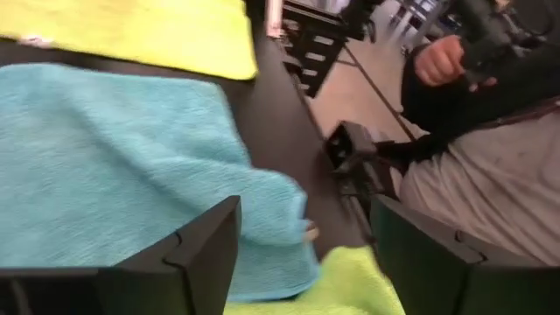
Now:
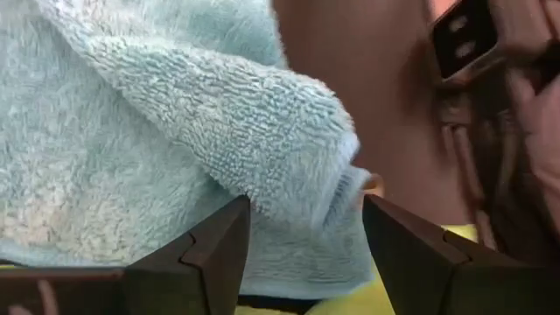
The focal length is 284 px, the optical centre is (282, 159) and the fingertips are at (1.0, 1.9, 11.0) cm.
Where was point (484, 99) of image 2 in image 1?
[358, 179]
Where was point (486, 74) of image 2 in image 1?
[356, 167]
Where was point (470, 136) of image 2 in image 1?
[359, 201]
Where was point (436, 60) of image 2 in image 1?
[330, 159]
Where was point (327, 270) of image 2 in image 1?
[293, 277]
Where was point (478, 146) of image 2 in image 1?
[362, 204]
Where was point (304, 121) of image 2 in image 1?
[274, 190]
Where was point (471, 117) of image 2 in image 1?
[356, 190]
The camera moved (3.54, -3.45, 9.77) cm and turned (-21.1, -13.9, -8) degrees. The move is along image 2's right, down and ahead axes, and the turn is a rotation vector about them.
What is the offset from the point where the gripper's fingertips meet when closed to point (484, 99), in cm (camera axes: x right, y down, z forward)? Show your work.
Same point in image 1: (358, 179)
Lens distortion: small
Corrected for the turn = (358, 179) rotated by (21.1, 13.9, 8) degrees = (448, 86)
Shift in x = 448 - 484 = -36 px
Pixels from centre = 448 - 282 = 166 px
Depth = (focal length * move right - pixels from centre * move ahead) / shift = (284 * 3.54 - 166 * 9.77) / (-36) = (1005.36 - 1621.82) / (-36) = -616.46 / (-36) = 17.1 cm
Right of the camera: about 12.3 cm
Down from the camera: about -3.7 cm
From the fingertips = (right, down, depth) - fingertips = (12.3, -3.7, 17.1) - (1.0, 1.9, 11.0) = (11.3, -5.6, 6.1) cm
Between the fingers? no
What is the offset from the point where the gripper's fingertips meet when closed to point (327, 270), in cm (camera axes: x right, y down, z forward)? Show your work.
Same point in image 1: (293, 277)
Lens distortion: small
Corrected for the turn = (293, 277) rotated by (21.1, 13.9, 8) degrees = (352, 173)
Shift in y = 173 - 270 = -97 px
Pixels from centre = 173 - 159 = 14 px
Depth = (focal length * move down - pixels from centre * move ahead) / shift = (284 * (-3.45) - 14 * 9.77) / (-97) = (-979.8 - 136.78) / (-97) = -1116.58 / (-97) = 11.5 cm
Right of the camera = (x - centre x) * depth / focal length = (327 - 282) * 11.5 / 284 = 1.8 cm
Down from the camera = (y - centre y) * depth / focal length = (270 - 159) * 11.5 / 284 = 4.5 cm
From the fingertips = (right, down, depth) - fingertips = (1.8, 4.5, 11.5) - (1.0, 1.9, 11.0) = (0.8, 2.6, 0.5) cm
Between the fingers? no
